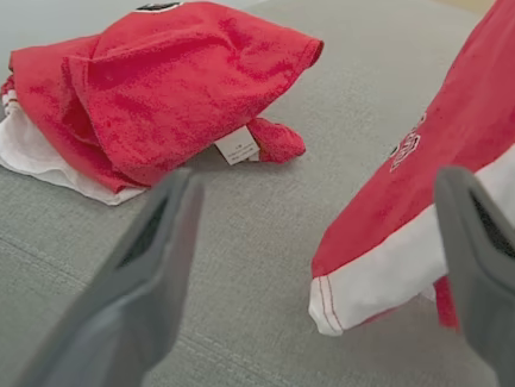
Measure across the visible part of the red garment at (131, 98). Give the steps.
True size ≈ 19.5 cm
Edge pixels: (30, 117), (306, 68)
Size in pixels = √((306 - 30)² + (117 - 68)²) = 280 px
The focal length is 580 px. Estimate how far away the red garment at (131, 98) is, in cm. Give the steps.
Distance from the camera = focal length · true size / size in pixels = 580 · 19.5 / 280 = 40.4 cm
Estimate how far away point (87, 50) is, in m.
0.42
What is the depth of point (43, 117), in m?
0.40
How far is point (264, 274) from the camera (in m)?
0.37
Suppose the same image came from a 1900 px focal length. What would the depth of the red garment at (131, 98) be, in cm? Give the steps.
Distance from the camera = focal length · true size / size in pixels = 1900 · 19.5 / 280 = 132.3 cm
